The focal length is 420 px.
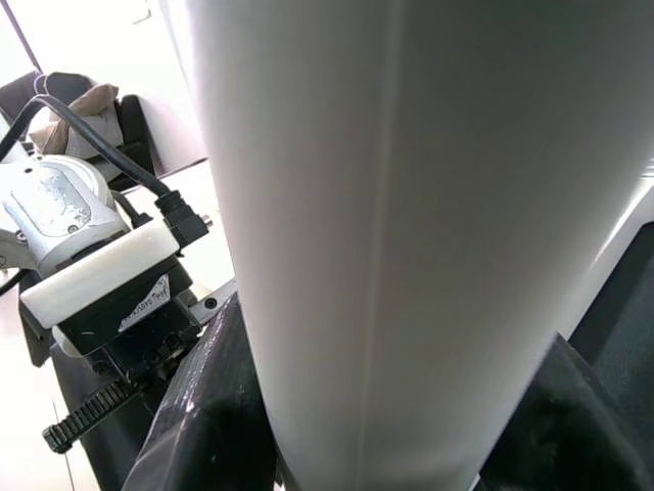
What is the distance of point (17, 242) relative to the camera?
188 millimetres

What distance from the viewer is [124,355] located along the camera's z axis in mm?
171

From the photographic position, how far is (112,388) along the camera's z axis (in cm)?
17.9

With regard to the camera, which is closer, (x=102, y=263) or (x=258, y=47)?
(x=258, y=47)

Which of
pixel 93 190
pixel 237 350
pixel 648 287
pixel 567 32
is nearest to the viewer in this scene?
pixel 567 32

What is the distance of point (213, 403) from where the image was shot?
0.058 m

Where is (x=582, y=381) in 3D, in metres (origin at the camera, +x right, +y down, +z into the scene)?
(0.039, 0.022, 0.062)

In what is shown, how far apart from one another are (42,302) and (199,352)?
0.088 m

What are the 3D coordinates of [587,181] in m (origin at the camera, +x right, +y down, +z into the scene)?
(0.028, -0.006, 0.044)

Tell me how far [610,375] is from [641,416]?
0.030 meters

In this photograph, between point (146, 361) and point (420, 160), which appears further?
point (146, 361)

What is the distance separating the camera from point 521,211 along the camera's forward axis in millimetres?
45

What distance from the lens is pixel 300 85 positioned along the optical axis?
42 millimetres

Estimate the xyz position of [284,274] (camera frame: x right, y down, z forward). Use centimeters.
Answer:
(-0.5, 0.5, 5.4)

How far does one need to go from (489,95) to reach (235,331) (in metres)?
0.049

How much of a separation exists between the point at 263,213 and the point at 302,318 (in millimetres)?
16

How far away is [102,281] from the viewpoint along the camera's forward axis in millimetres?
132

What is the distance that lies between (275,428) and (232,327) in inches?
0.65

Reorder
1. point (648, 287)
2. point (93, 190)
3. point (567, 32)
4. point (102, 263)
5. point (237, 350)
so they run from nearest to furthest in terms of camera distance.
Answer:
point (567, 32) → point (237, 350) → point (102, 263) → point (93, 190) → point (648, 287)

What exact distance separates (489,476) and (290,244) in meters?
0.048

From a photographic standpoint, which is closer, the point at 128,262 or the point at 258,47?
the point at 258,47

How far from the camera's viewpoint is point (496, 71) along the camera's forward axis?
0.038m

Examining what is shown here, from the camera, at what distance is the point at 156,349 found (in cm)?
17.1
